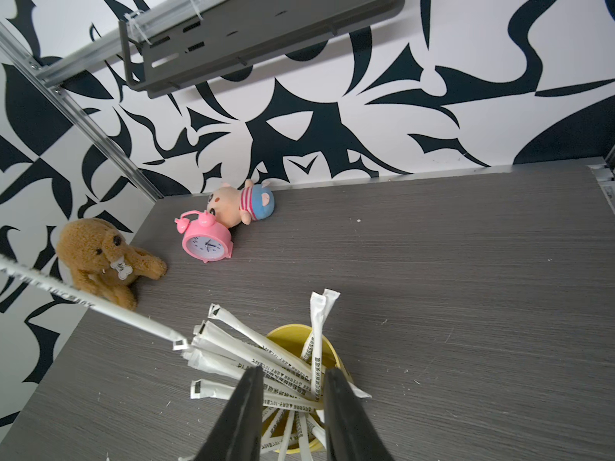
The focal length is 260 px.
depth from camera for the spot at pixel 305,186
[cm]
69 cm
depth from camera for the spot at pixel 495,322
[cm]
38 cm
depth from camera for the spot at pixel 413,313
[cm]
42 cm
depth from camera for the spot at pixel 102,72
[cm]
59 cm
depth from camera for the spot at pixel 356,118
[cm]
54 cm
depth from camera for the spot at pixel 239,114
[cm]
60 cm
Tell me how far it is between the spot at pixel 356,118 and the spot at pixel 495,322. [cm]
41 cm
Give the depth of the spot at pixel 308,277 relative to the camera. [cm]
52 cm
